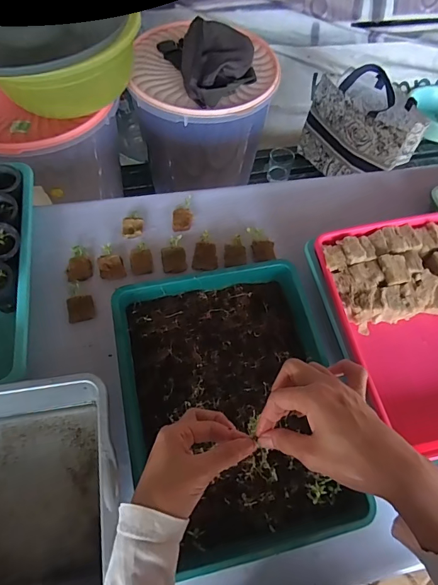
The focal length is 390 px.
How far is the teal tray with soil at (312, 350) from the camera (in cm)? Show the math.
Edges: (187, 274), (272, 554)
True size ~ 37.8 cm
Size in the image = sqrt((272 - 187)**2 + (554 - 274)**2) = 293 px
Depth = focal length * true size / size in the image = 390 * 37.8 / 293 = 50.3 cm
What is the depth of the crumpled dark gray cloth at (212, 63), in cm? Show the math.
Edges: (190, 24), (235, 92)
True size ~ 16.8 cm
Size in the image = sqrt((235 - 190)**2 + (92 - 24)**2) = 82 px
Depth = focal length * true size / size in the image = 390 * 16.8 / 82 = 79.9 cm
